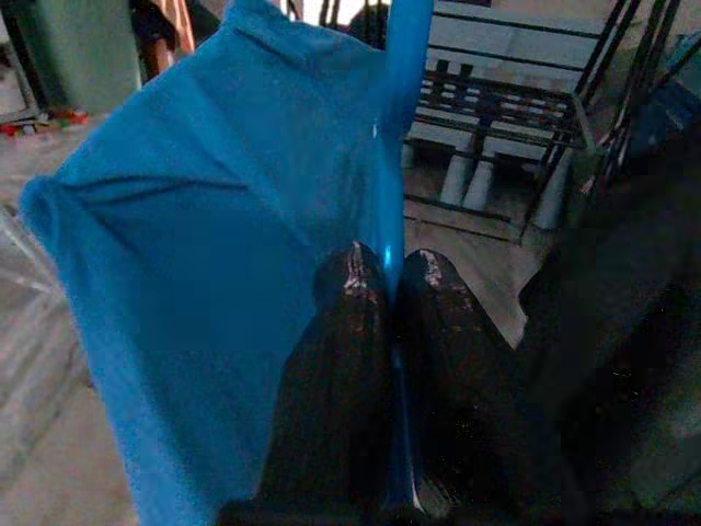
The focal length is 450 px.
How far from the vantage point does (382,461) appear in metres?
0.063

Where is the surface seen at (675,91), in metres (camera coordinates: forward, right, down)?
(0.771, 0.567, -0.292)

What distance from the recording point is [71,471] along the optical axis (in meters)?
0.767

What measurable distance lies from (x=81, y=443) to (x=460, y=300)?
949 millimetres

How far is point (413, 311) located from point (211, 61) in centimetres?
25.3

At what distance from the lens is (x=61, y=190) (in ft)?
0.727

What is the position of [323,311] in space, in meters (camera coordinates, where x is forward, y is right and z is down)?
(0.071, -0.004, 0.008)

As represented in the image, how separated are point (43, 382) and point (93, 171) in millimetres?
865

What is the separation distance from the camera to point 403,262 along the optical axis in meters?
0.089

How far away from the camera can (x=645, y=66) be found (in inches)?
28.81

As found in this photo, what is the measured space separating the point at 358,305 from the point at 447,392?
20 mm

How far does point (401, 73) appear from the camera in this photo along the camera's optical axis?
8.7 cm

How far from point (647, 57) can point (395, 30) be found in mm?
890

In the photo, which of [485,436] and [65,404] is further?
[65,404]

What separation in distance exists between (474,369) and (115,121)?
0.818 ft

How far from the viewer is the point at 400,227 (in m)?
0.093

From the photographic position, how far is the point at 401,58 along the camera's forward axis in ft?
0.280

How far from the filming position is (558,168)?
1.265 meters

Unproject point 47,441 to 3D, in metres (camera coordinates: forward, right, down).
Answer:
(0.804, -0.550, 0.331)
